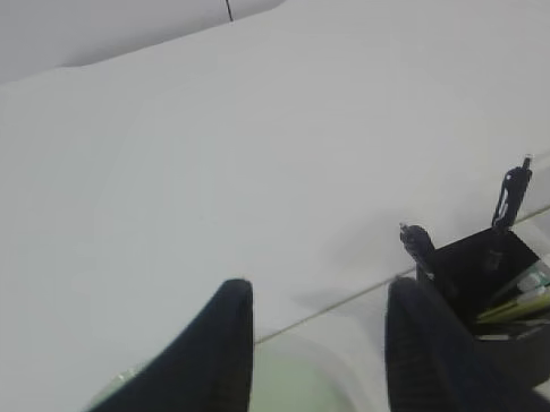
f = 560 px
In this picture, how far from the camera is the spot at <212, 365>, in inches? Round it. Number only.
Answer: 3
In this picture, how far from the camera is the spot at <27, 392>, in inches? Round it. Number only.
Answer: 20
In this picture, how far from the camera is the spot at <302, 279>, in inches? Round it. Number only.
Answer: 21
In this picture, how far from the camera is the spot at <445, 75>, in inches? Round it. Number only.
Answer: 29
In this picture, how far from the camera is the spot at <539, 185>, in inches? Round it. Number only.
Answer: 22
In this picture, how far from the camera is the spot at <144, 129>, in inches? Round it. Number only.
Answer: 30
